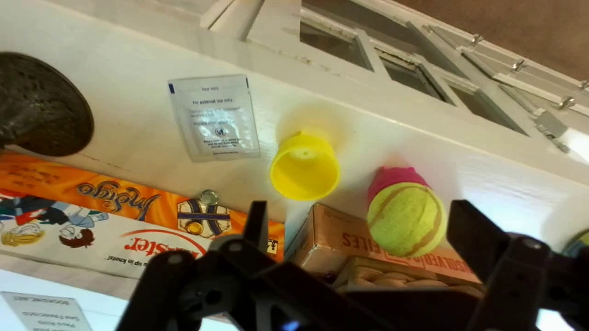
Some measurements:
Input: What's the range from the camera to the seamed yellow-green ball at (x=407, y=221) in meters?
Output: 0.257 metres
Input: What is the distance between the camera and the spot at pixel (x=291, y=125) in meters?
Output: 0.290 metres
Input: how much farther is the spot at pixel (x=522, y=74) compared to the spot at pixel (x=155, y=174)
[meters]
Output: 0.561 metres
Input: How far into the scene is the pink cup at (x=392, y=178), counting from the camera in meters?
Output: 0.288 metres
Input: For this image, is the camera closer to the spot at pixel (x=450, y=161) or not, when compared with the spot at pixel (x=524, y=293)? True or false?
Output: false
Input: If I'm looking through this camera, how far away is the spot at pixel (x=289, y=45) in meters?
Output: 0.387 metres
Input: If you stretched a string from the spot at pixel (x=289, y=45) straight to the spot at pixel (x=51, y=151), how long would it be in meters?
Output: 0.260 metres
